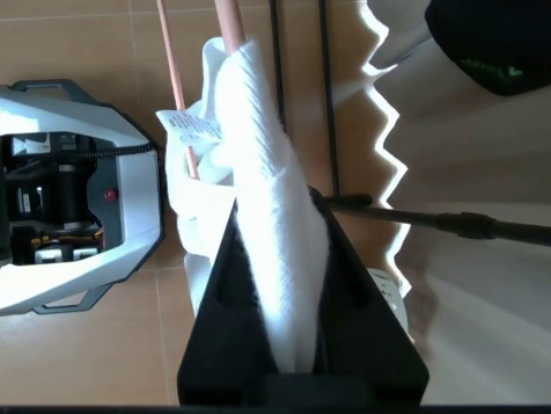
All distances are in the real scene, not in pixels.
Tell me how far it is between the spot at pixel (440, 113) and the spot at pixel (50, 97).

100.9 cm

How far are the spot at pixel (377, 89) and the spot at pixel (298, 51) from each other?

28.5 cm

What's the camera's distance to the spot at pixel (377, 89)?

121.2 cm

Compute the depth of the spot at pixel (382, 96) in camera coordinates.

121.7 cm

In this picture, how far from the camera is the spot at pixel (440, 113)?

99.5 cm

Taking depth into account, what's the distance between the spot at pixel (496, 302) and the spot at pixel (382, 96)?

68.2 cm

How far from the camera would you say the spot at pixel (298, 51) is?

115.4 cm

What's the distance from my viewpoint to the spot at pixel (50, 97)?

90.4 cm

